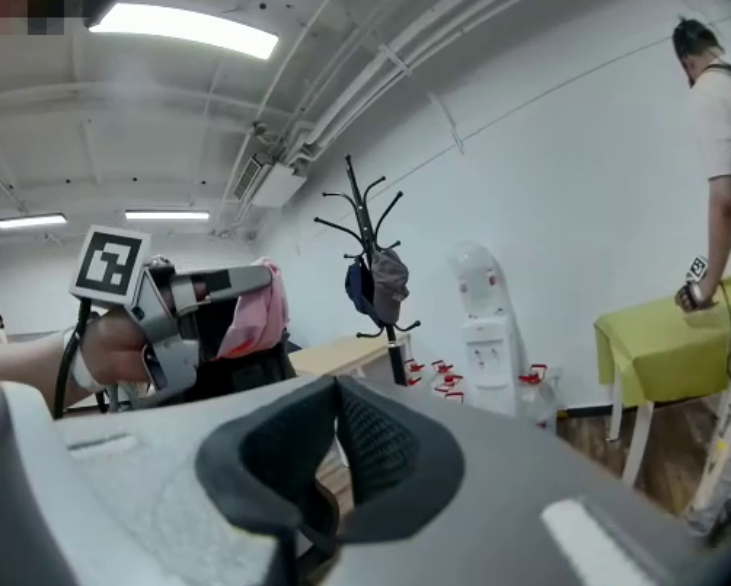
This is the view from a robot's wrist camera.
As seen in the photo, which lies farther from the camera: pixel x=510, y=159 or the pink cloth at x=259, y=317? Use a full sentence.
=> Between pixel x=510, y=159 and the pink cloth at x=259, y=317, the one lying at greater depth is pixel x=510, y=159.
Say which is more distant from the camera: pixel x=407, y=197 or pixel x=354, y=331. Use a full sentence.
=> Between pixel x=407, y=197 and pixel x=354, y=331, the more distant from the lens is pixel x=354, y=331.
Looking at this photo, what's the depth of pixel x=268, y=123, in m? Use a full sentence.
=> Pixel x=268, y=123 has a depth from the camera of 2.04 m.
